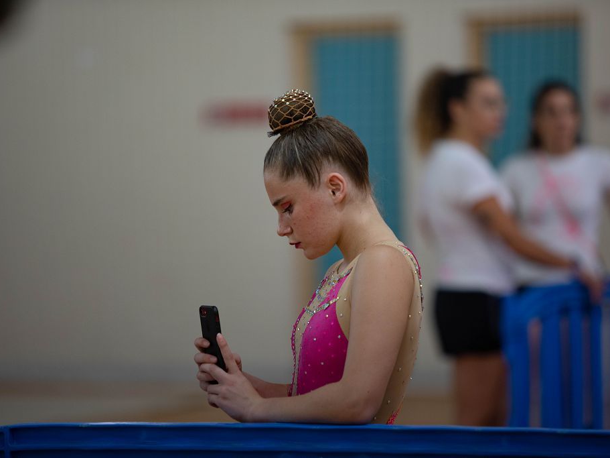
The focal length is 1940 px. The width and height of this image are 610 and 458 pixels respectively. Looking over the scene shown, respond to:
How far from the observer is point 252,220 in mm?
16300

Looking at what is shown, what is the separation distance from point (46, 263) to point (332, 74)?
313 centimetres

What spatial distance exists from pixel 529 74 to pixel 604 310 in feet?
22.0

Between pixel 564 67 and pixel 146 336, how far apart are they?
4320mm

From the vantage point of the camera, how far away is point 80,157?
55.9ft

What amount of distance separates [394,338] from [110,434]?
1.84 ft

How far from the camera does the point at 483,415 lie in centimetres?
839

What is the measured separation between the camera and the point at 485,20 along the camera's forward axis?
15257mm

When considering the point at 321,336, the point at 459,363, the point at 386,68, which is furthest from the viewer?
the point at 386,68

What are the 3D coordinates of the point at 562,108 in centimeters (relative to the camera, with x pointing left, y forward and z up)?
(-127, 953, 59)

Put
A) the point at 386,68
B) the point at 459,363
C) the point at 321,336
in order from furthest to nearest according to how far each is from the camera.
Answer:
the point at 386,68 > the point at 459,363 > the point at 321,336

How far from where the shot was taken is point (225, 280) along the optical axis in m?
16.4

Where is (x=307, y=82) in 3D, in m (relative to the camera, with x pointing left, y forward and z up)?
(-0.02, 16.25, 1.22)

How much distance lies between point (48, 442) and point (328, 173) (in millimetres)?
794

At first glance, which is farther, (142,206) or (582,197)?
(142,206)

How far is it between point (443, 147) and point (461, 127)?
0.21 meters

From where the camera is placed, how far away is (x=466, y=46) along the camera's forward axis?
1523cm

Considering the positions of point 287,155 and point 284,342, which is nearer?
point 287,155

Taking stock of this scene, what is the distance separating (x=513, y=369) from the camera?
7.27 meters

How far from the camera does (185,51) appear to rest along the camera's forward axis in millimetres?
16601

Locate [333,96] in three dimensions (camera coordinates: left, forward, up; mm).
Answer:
(-240, 16124, 1104)

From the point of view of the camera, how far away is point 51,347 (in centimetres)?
1700
